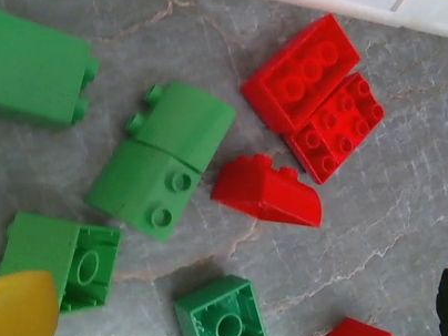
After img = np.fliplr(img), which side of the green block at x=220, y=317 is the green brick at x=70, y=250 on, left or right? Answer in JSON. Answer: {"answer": "right"}
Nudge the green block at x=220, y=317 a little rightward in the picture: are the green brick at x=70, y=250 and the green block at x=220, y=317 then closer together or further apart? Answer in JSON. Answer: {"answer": "further apart"}
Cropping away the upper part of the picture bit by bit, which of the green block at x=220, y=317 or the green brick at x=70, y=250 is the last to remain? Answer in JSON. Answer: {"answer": "the green block"}
